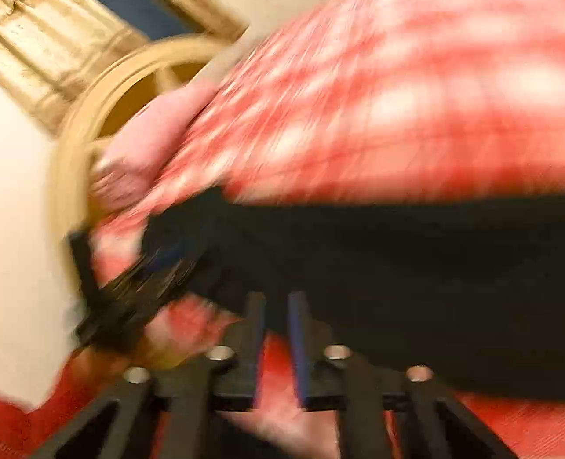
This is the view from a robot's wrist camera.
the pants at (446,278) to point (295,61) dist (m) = 0.644
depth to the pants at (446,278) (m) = 0.138
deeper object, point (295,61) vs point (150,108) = point (150,108)
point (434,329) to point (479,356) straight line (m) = 0.033
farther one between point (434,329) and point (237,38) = point (237,38)
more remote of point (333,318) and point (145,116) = point (145,116)
